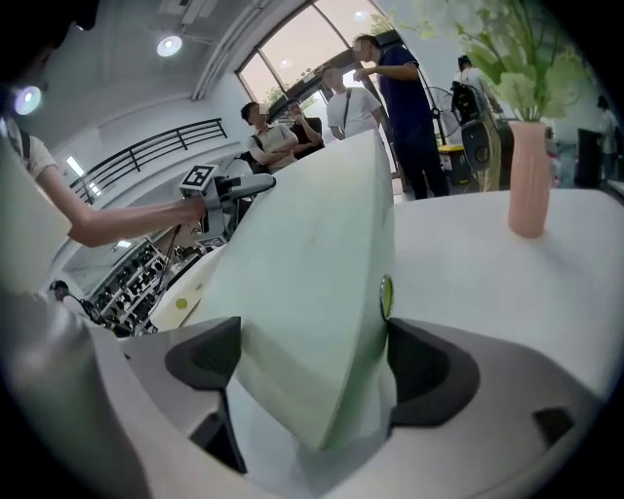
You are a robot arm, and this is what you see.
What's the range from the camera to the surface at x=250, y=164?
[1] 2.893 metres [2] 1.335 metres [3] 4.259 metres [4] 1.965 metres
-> 2
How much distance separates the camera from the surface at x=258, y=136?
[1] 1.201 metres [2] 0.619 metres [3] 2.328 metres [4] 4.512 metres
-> 1
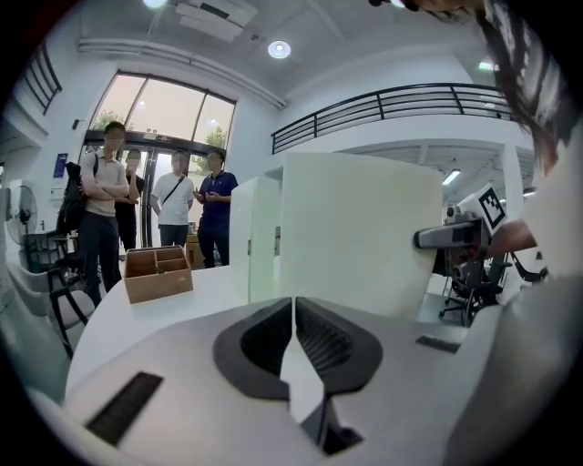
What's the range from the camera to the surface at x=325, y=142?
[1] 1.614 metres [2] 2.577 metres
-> 2
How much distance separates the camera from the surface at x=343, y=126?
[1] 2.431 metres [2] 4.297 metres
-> 1
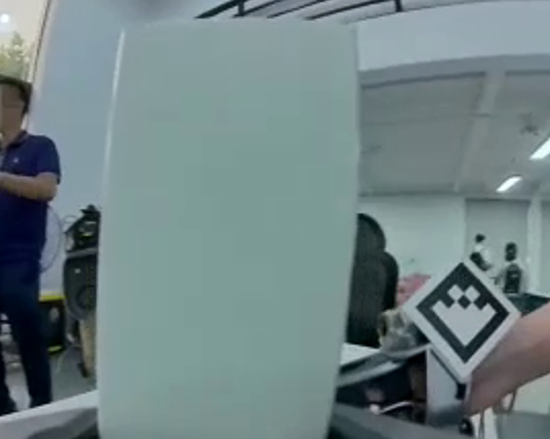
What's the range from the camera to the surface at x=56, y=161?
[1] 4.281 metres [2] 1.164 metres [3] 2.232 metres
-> 2
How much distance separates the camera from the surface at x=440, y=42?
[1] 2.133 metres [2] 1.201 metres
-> 1
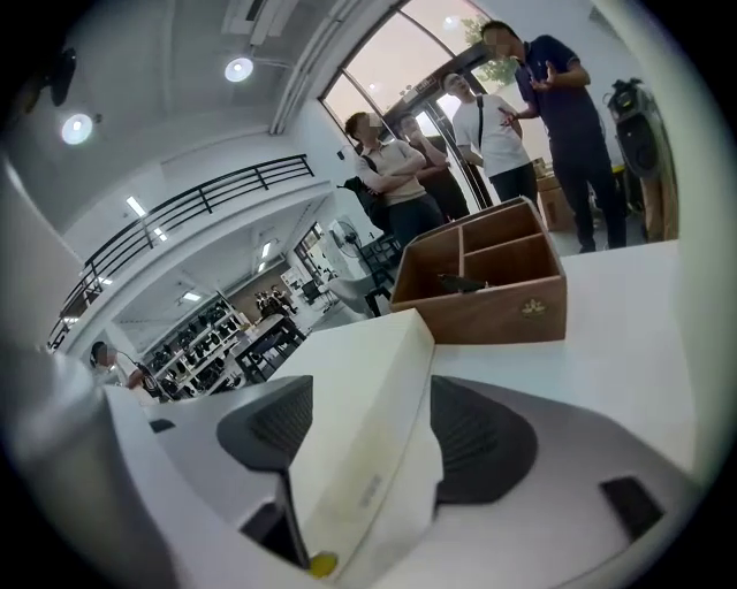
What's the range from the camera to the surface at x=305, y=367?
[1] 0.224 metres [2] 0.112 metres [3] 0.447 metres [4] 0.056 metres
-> 1
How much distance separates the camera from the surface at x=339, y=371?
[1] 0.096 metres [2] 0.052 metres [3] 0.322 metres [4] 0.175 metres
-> 4
